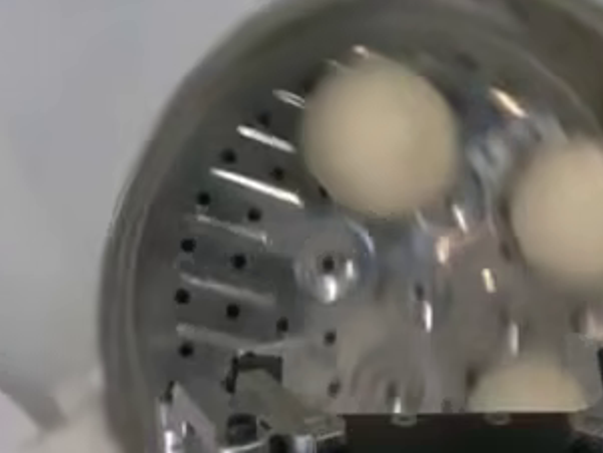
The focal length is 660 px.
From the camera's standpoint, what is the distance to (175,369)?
316 millimetres

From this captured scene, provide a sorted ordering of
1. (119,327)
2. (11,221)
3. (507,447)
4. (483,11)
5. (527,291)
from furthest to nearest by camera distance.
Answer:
(11,221) > (527,291) > (483,11) > (119,327) > (507,447)

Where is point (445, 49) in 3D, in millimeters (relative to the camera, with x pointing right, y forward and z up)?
(75, 331, 91)

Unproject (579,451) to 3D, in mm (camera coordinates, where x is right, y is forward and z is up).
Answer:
(63, 144, -51)

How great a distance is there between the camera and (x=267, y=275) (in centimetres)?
32.5

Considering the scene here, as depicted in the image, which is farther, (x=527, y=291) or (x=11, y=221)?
(x=11, y=221)

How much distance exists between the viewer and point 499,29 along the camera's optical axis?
314 millimetres

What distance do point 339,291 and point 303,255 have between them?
0.026 metres

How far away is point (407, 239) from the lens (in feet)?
1.102

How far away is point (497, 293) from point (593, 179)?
0.079m

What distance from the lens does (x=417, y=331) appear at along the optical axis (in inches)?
13.32

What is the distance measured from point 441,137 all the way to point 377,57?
0.057 meters

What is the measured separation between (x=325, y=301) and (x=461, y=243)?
0.078 m

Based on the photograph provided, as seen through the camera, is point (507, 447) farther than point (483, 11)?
No

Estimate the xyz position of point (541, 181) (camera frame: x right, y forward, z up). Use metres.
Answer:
(0.126, 0.331, 0.023)

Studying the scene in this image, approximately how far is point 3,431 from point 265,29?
0.312 m

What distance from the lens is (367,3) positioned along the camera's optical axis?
11.62 inches

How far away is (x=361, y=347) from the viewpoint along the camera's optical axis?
0.333m

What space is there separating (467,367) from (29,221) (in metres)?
0.288

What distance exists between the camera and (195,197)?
0.318m

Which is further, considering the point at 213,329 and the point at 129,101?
the point at 129,101

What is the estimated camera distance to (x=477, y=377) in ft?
1.133

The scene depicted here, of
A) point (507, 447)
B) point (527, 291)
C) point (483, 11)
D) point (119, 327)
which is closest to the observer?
point (507, 447)
